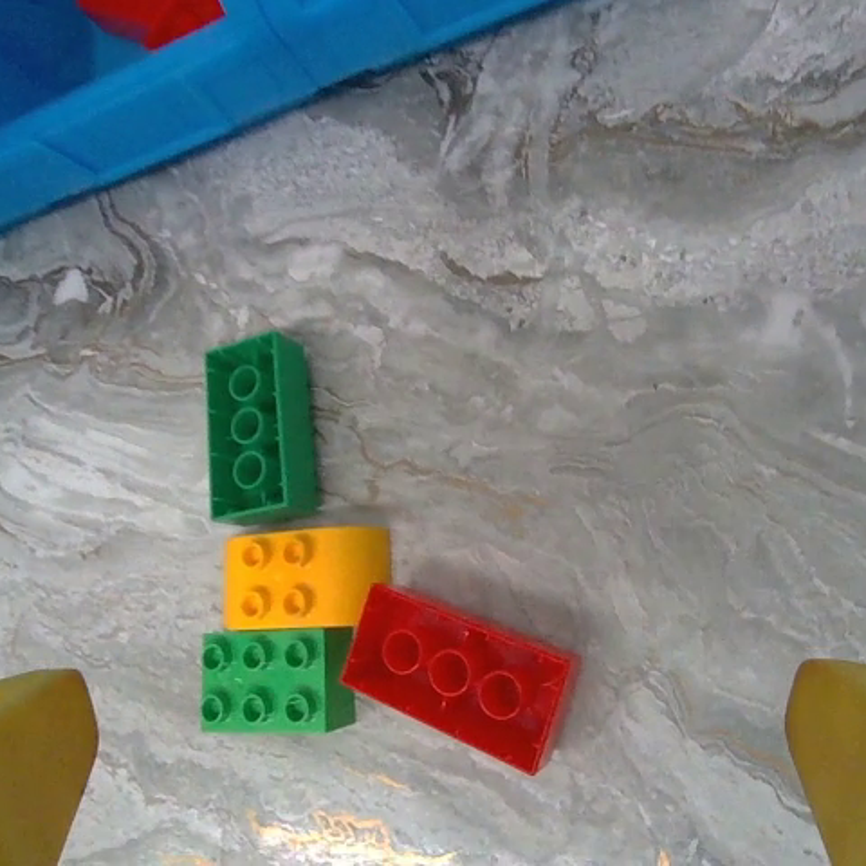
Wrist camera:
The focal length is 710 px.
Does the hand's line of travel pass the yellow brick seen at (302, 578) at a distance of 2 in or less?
No
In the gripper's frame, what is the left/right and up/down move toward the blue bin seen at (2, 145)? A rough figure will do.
7 in to the left and 2 in up
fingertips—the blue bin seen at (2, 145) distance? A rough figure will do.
Roughly 12 in
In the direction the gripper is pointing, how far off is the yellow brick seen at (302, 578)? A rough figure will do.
Roughly 5 in
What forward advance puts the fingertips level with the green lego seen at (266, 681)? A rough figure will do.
Roughly 4 in
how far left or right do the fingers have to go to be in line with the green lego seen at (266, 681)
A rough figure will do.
2 in to the left
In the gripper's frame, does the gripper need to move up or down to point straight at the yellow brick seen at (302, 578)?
Down
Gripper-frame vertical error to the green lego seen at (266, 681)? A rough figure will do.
4 in down
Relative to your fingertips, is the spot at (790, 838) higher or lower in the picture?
Lower
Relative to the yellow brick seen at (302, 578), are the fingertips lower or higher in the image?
Lower
